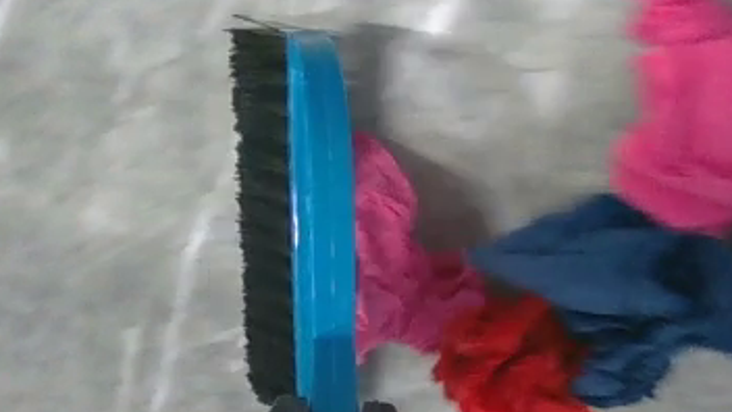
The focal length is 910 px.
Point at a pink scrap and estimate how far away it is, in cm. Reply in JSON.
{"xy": [712, 150], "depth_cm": 15.9}
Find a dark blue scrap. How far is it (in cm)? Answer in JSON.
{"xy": [643, 286], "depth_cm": 16.7}
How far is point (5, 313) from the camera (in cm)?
28.3
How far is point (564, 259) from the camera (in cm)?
17.2
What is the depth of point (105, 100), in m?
0.232
